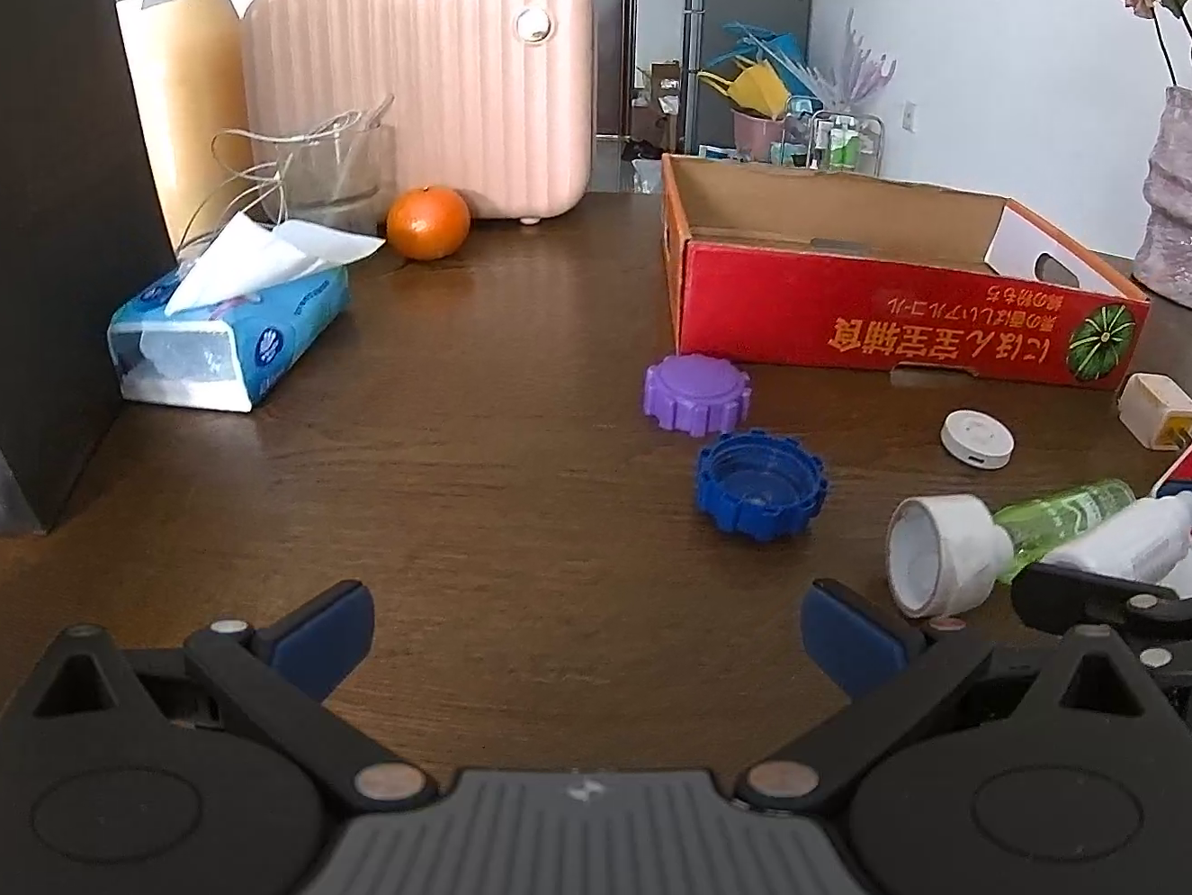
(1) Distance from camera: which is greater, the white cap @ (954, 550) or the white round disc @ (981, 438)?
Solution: the white round disc
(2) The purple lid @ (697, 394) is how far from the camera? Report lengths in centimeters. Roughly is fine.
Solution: 32 cm
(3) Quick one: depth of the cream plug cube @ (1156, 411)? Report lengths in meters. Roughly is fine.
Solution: 0.30 m
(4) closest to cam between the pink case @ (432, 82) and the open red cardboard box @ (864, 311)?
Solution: the open red cardboard box
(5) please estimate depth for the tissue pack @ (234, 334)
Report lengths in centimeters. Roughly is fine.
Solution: 30 cm
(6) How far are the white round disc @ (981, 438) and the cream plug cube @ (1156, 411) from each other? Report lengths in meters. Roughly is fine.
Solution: 0.15 m
